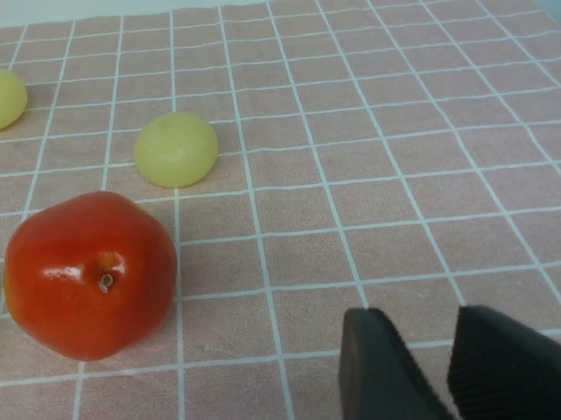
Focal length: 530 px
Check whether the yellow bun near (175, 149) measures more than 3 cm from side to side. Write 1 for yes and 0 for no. 1
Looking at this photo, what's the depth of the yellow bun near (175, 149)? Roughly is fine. 32 cm
